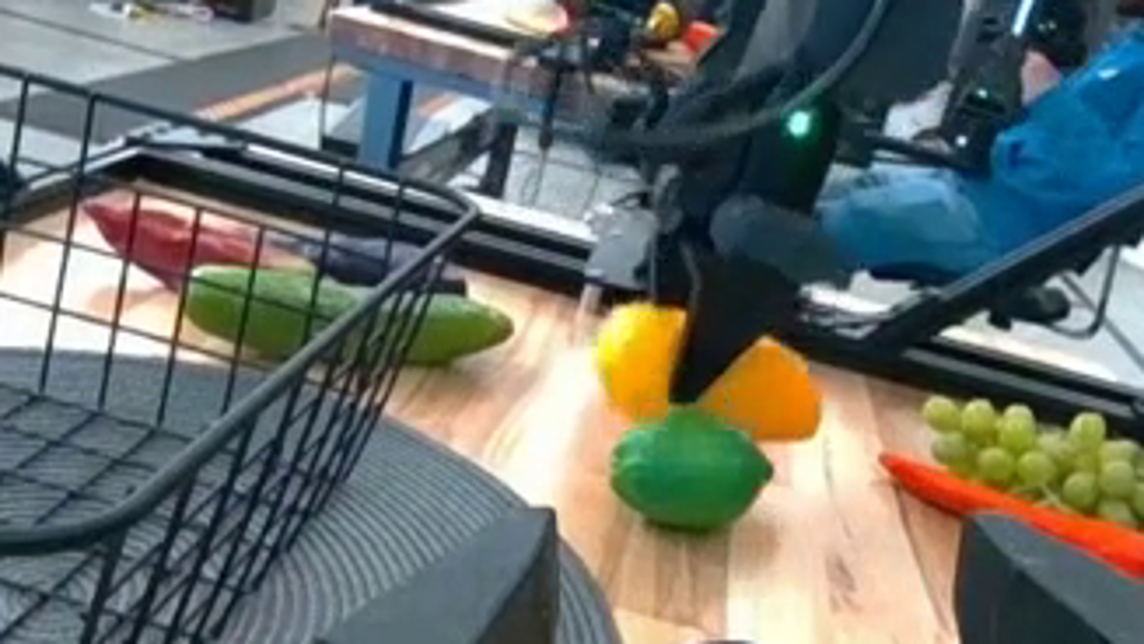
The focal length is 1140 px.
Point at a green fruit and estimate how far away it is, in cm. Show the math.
Location: (687, 470)
Edge pixels: (634, 432), (742, 509)
Apparent size = √((742 - 634)² + (509 - 432)²) = 133 px
Actual size ≈ 5.7 cm
Depth = focal length · actual size / apparent size = 1140 · 5.7 / 133 = 48.9 cm
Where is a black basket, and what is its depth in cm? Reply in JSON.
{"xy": [19, 533], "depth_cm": 17.7}
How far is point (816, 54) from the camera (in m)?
0.464
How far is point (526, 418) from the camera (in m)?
0.563
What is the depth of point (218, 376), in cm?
51.5
